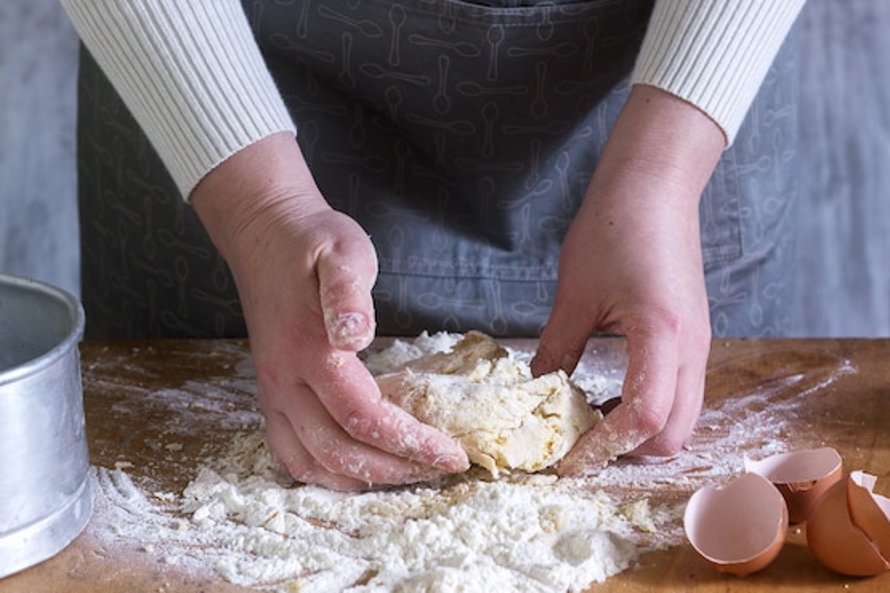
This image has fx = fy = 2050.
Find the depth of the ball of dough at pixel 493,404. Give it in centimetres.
110.1cm
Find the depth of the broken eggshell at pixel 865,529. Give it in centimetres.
100.1cm
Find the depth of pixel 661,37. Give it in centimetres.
120.3cm
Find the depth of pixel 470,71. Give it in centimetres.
129.0cm
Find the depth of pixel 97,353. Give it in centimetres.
131.1cm
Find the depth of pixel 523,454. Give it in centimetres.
110.2cm
